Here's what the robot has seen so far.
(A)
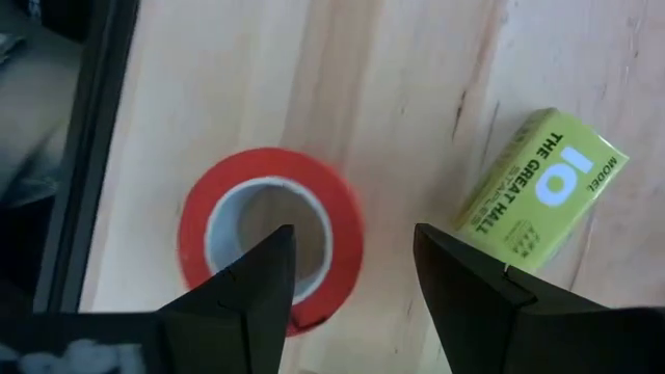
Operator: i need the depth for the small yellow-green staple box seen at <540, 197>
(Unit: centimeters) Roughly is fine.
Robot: Roughly 10 cm.
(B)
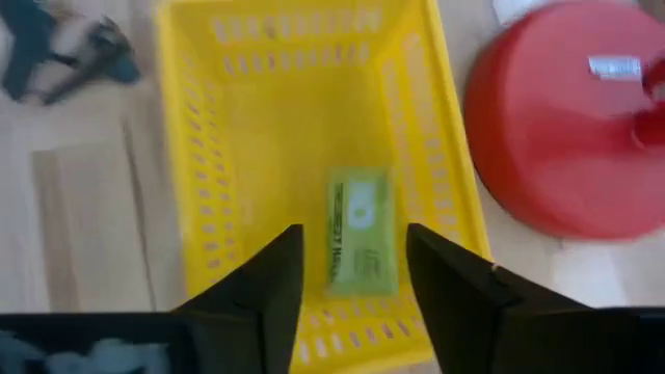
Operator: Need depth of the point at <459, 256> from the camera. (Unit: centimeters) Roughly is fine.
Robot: I'd say 8 cm.
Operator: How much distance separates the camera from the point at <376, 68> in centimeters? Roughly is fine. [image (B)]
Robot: Looks like 18 cm.
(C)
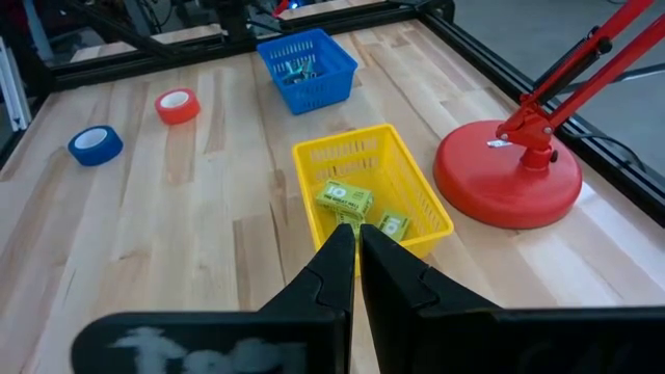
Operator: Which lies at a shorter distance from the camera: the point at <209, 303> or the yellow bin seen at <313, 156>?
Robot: The point at <209, 303> is the nearer one.
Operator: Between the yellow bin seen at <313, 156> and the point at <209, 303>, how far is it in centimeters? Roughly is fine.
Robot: 18 cm
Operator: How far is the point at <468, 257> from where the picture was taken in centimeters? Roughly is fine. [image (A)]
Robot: Roughly 8 cm from the viewpoint.
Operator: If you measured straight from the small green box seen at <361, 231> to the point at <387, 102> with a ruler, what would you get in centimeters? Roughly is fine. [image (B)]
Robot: About 7 cm.
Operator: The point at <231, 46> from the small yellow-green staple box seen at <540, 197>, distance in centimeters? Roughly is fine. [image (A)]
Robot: Close to 12 cm.
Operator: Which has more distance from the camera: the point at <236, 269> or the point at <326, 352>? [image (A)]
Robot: The farther one is the point at <326, 352>.
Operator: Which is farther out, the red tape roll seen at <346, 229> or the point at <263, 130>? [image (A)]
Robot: My answer is the point at <263, 130>.
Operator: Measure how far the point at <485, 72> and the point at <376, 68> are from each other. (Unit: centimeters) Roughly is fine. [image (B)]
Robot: Best guess: 6 cm.
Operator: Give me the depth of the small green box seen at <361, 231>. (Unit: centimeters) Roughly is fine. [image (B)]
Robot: 16 cm, roughly.
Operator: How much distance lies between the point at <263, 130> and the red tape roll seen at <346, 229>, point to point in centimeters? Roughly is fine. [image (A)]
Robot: Best guess: 5 cm.
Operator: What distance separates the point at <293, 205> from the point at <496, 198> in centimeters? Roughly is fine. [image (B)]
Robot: The distance is about 12 cm.
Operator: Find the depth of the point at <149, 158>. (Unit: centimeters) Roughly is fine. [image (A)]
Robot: 13 cm.
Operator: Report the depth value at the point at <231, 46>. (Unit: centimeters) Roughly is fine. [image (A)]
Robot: Maybe 12 cm.
